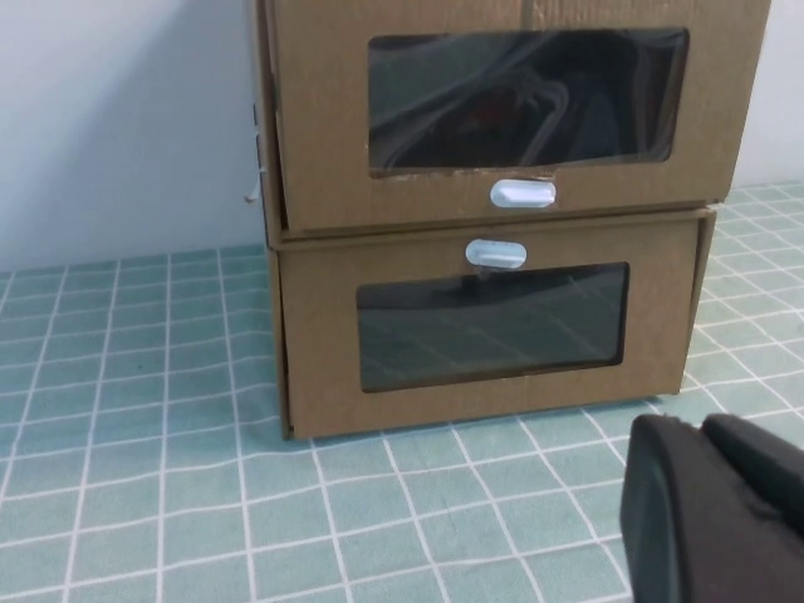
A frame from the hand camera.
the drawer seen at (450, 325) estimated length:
27 centimetres
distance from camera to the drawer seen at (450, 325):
47 centimetres
